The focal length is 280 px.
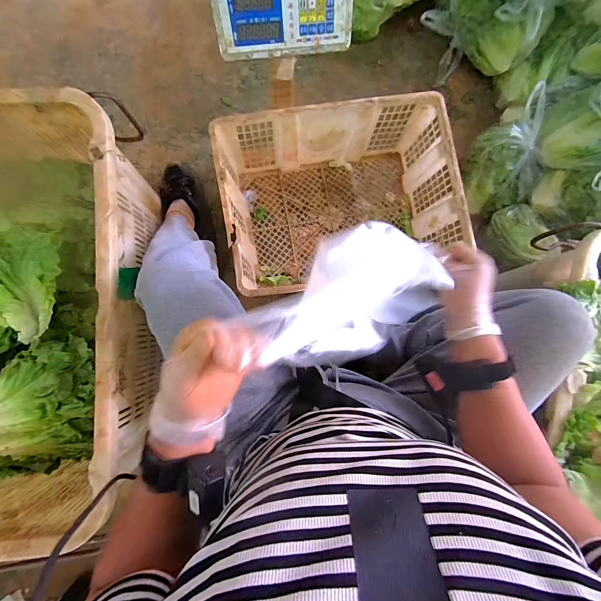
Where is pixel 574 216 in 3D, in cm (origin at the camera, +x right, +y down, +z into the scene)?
(59.1, -18.1, 61.3)

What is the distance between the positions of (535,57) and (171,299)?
1087 millimetres

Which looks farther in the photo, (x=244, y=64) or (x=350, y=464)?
(x=244, y=64)

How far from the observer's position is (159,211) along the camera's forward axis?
666 mm

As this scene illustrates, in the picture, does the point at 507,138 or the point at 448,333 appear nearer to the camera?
the point at 448,333

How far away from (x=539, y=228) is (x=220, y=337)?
75.9cm

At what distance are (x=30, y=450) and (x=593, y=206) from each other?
1.20 meters

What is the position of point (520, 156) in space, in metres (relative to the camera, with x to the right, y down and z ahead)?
(0.534, -0.348, 0.689)

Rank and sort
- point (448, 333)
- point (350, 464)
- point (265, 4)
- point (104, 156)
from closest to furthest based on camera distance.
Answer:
1. point (350, 464)
2. point (448, 333)
3. point (104, 156)
4. point (265, 4)

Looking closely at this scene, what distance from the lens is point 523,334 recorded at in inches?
15.92

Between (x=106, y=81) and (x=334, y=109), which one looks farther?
(x=106, y=81)

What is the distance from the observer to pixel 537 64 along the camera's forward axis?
75.0 cm

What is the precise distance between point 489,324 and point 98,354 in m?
0.53

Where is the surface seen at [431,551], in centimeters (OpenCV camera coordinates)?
(8.1, 15.6, 17.6)

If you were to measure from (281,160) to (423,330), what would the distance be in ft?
1.61

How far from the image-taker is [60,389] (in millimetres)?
451

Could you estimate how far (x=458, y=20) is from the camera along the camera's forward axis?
2.430ft

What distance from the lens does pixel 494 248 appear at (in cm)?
71.4

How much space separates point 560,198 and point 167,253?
82.3 cm

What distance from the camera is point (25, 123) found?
0.48 m

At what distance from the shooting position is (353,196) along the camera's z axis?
0.71m

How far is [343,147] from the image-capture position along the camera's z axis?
0.68 metres

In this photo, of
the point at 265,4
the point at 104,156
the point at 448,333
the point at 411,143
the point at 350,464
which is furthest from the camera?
the point at 411,143
